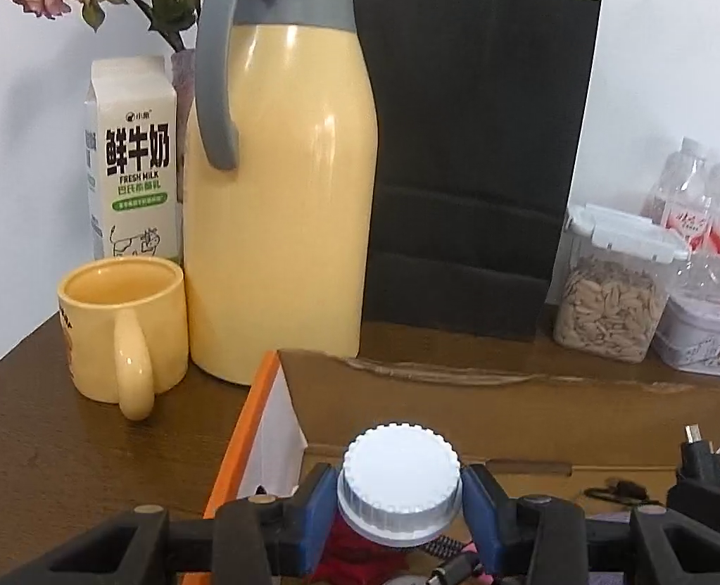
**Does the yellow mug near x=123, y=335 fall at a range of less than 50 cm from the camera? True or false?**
True

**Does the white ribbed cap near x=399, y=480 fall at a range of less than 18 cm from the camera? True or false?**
True

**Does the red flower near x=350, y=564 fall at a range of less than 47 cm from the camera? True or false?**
True

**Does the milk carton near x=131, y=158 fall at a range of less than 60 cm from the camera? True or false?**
True

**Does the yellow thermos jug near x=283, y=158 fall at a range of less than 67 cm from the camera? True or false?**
True

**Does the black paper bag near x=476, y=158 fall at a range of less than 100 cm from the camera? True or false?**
True

